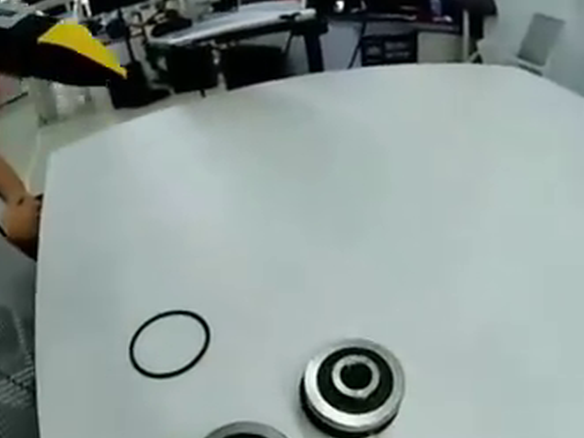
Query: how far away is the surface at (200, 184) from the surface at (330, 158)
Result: 12.1 cm
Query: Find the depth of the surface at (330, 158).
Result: 34.4 cm
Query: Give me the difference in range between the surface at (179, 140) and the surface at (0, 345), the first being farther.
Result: 24.2 cm
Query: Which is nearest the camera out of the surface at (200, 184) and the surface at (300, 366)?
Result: The surface at (300, 366)
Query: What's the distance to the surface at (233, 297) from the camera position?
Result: 20.2 cm
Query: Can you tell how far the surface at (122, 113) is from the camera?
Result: 306.4 cm
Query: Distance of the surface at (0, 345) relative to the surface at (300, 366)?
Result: 18.5 cm
